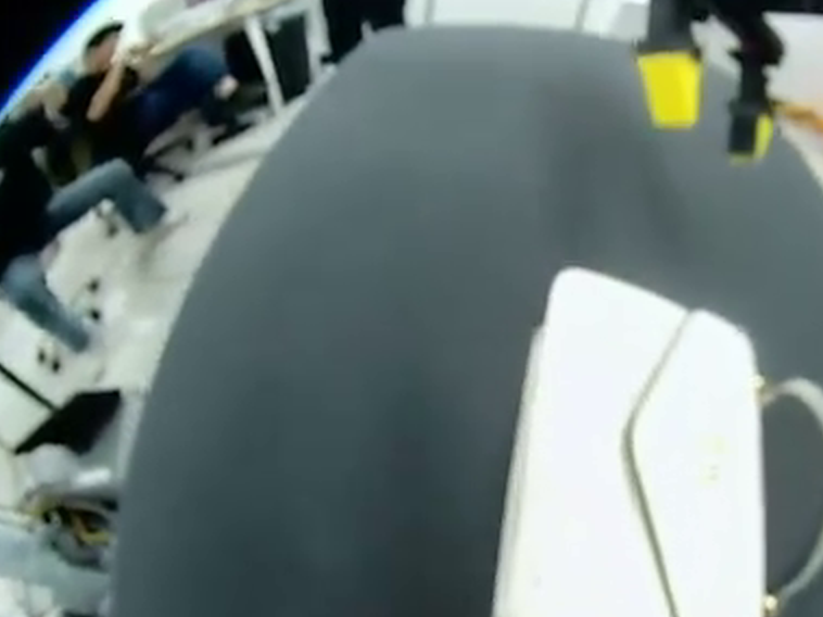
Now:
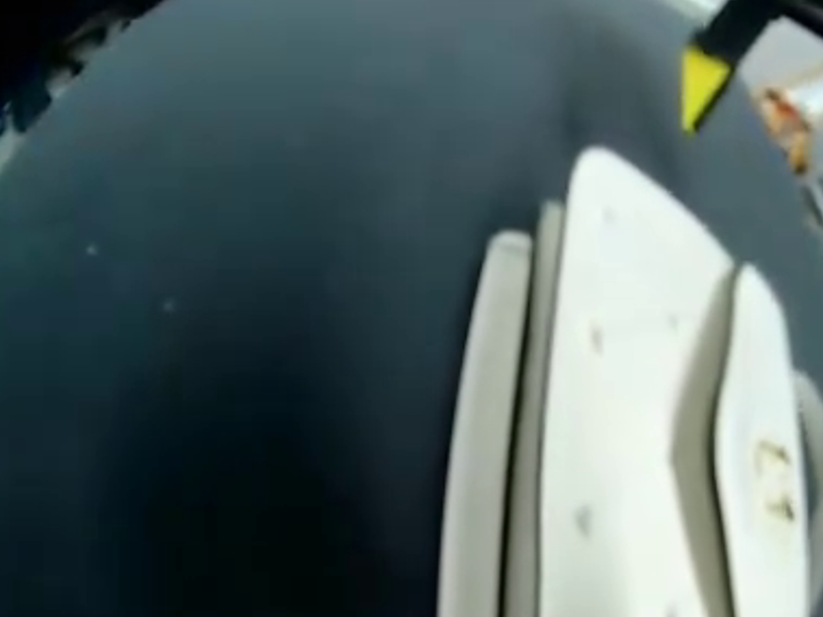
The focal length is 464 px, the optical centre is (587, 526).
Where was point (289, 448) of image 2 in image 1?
[425, 469]
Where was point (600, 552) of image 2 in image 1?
[567, 503]
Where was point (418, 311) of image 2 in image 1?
[494, 389]
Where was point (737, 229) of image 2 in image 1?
[752, 273]
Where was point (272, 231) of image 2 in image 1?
[402, 350]
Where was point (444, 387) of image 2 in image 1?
[511, 431]
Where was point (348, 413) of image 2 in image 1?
[457, 449]
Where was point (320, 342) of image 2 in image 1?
[438, 412]
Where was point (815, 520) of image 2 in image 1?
out of view
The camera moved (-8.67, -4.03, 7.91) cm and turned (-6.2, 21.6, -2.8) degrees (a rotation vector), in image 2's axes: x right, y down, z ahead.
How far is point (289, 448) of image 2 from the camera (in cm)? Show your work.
In image 1: (425, 469)
Lens distortion: too large to triangulate
Estimated depth ≈ 11.5 cm
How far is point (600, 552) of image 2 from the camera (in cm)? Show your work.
In image 1: (567, 503)
Lens distortion: small
Corrected for the turn = (567, 503) rotated by (6.2, -21.6, 2.8) degrees = (381, 441)
Shift in x = 381 − 600 = -219 px
Pixels from centre = 381 − 587 = -206 px
Depth = (focal length × move right − pixels from centre × move ahead) ÷ shift = (464 × (-8.67) − (-206) × 7.91) ÷ (-219) = (-4022.88 − (-1629.46)) ÷ (-219) = -2393.42 ÷ (-219) = 10.9 cm
